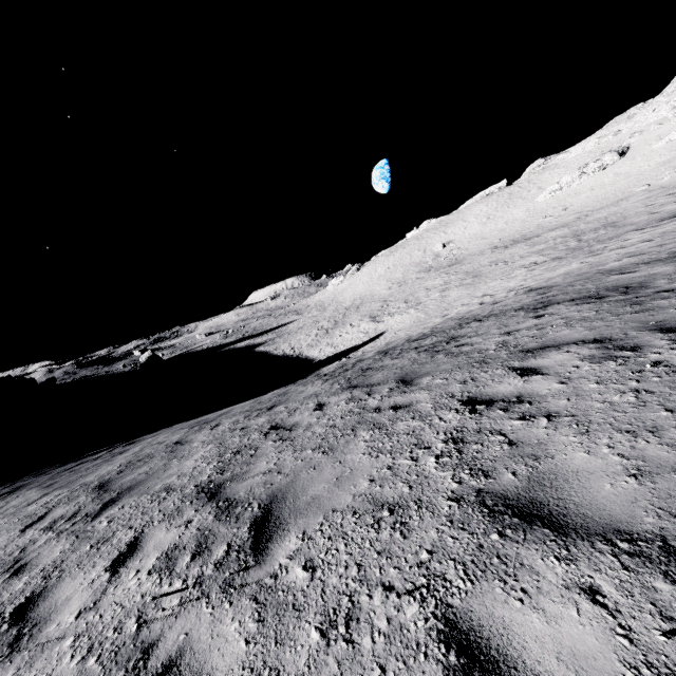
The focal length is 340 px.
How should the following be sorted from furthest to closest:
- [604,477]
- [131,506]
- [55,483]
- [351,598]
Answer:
[55,483] → [131,506] → [604,477] → [351,598]

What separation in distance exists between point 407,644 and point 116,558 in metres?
3.83

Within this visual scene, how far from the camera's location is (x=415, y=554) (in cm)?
250

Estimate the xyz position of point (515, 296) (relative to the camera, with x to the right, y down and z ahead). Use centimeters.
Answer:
(808, -189, 1535)

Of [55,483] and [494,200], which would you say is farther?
[494,200]

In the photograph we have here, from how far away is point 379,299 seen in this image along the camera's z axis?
5684 cm

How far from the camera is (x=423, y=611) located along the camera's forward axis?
81.8 inches

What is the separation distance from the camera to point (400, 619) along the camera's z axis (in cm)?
208

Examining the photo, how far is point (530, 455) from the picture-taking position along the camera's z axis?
312 centimetres

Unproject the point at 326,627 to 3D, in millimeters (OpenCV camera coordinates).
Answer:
(-72, 1895, 2209)

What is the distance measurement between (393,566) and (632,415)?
2.62 m

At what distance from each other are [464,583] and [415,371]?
5.56m

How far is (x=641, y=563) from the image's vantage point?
1881 mm

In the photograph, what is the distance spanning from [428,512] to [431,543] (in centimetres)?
35

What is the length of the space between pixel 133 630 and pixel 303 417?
439 centimetres

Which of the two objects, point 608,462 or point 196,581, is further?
point 196,581

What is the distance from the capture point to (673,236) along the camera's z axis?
43.1 ft

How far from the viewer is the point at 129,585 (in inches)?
136

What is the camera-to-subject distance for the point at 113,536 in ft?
15.3

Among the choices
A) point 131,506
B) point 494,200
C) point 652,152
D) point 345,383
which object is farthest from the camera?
point 494,200

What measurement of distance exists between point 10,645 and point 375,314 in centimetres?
4647

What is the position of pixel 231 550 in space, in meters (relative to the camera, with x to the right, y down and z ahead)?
(-1.06, 2.12, 3.36)

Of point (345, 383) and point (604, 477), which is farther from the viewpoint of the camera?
point (345, 383)
